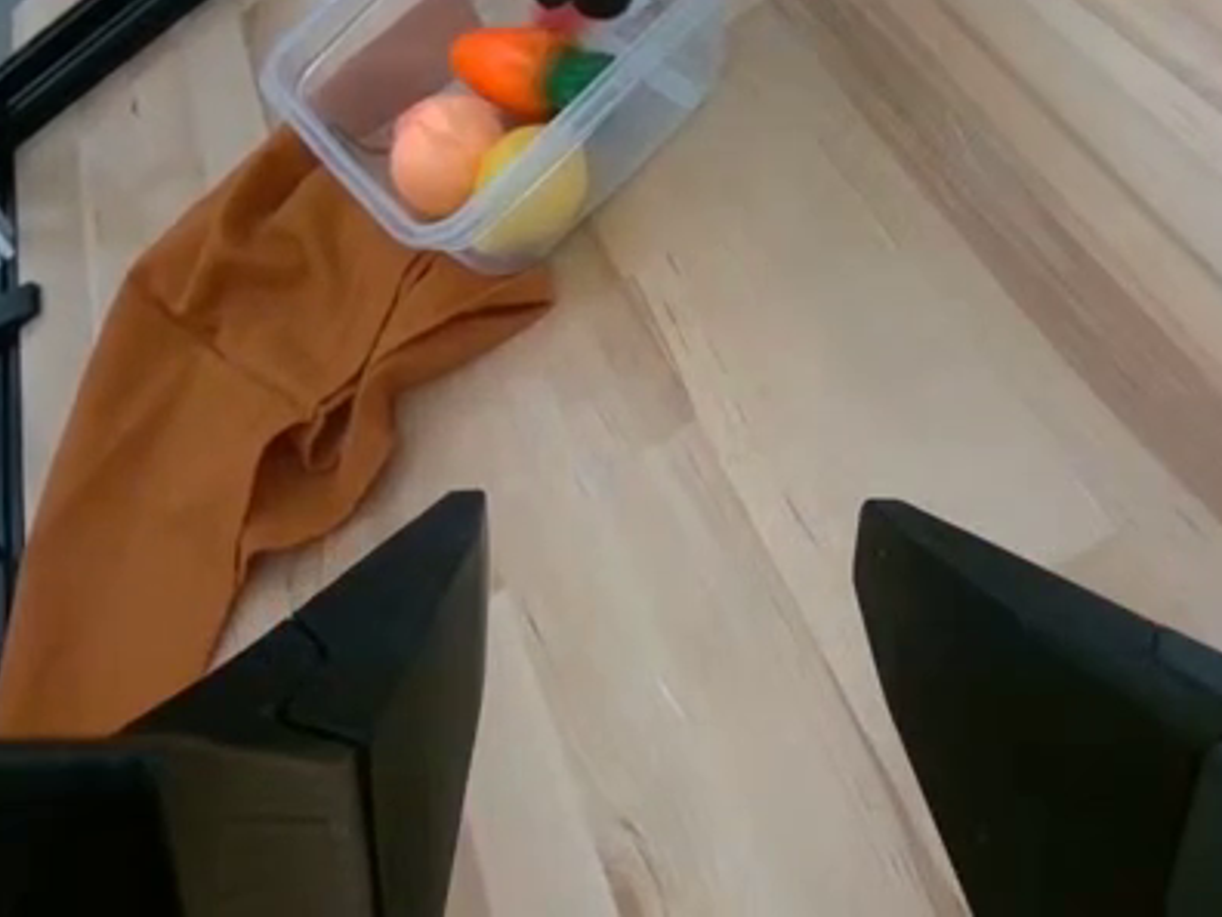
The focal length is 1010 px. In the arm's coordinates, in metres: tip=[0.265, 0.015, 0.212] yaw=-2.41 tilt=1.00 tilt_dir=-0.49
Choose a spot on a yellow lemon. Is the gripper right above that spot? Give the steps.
Yellow lemon: pixel (547, 208)
Going straight down, the gripper lands at: (973, 808)
Offset right in the image ≈ -0.110 m
Offset up in the image ≈ 0.219 m
Image right, in the arm's axes = (cos(yaw), sin(yaw)) = (cos(-2.41), sin(-2.41)) = (-0.744, -0.668)
Image up, in the arm's axes = (-sin(yaw), cos(yaw)) = (0.668, -0.744)
Move = offset right × image right + offset up × image up = -0.110 × (-0.744, -0.668) + 0.219 × (0.668, -0.744) = (0.228, -0.089) m
Target = tip + move = (0.265, 0.015) + (0.228, -0.089) = (0.493, -0.074) m
Distance to move = √(0.228² + (-0.089)²) = 0.245 m
Lined up (within 0.02 m)? 0.245 ≥ 0.02, so no
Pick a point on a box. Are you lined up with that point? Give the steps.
Box: pixel (356, 66)
Going straight down, the gripper lands at: (973, 808)
Offset right in the image ≈ -0.203 m
Offset up in the image ≈ 0.329 m
Image right, in the arm's axes = (cos(yaw), sin(yaw)) = (cos(-2.41), sin(-2.41)) = (-0.744, -0.668)
Image up, in the arm's axes = (-sin(yaw), cos(yaw)) = (0.668, -0.744)
Move = offset right × image right + offset up × image up = -0.203 × (-0.744, -0.668) + 0.329 × (0.668, -0.744) = (0.371, -0.109) m
Target = tip + move = (0.265, 0.015) + (0.371, -0.109) = (0.636, -0.094) m
Distance to move = √(0.371² + (-0.109)²) = 0.387 m
Lined up (within 0.02 m)? 0.387 ≥ 0.02, so no
